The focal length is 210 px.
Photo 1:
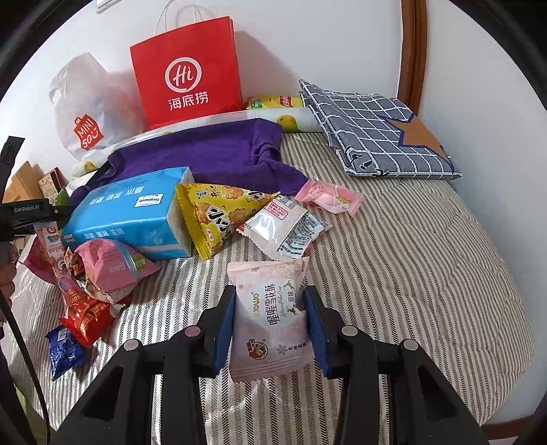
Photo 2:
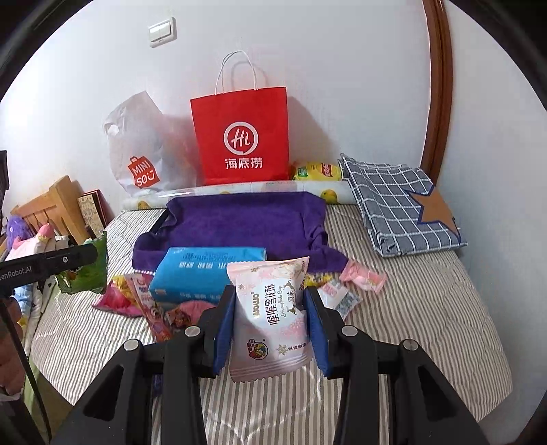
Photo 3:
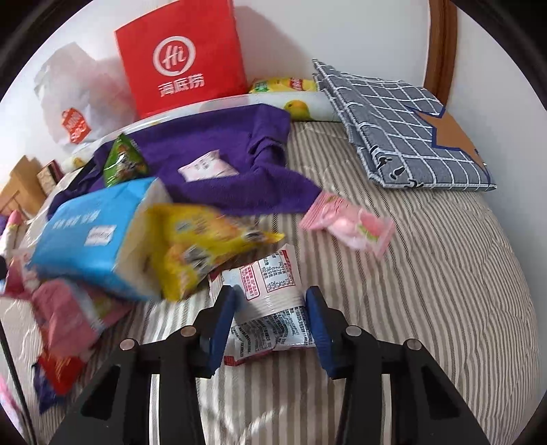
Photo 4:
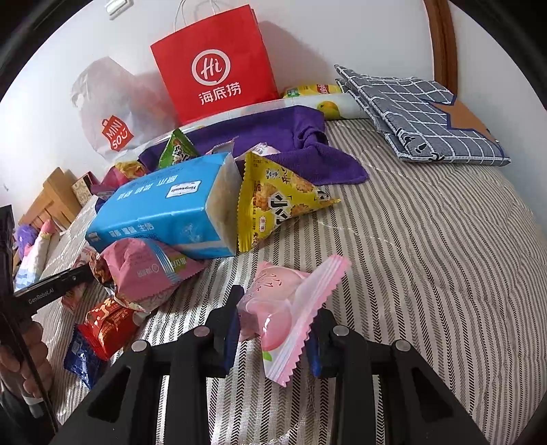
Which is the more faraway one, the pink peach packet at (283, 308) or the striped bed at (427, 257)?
The striped bed is further.
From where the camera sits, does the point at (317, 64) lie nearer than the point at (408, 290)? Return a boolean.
false
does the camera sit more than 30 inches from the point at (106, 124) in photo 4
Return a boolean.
false
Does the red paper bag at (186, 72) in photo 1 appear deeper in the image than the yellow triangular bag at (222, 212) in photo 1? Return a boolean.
true
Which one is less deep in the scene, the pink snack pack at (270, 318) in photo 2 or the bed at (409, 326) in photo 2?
The pink snack pack sits closer.
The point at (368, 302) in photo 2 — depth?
10.9 inches.
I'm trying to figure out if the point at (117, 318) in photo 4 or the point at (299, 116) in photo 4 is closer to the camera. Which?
Pretty sure it's the point at (117, 318) in photo 4.
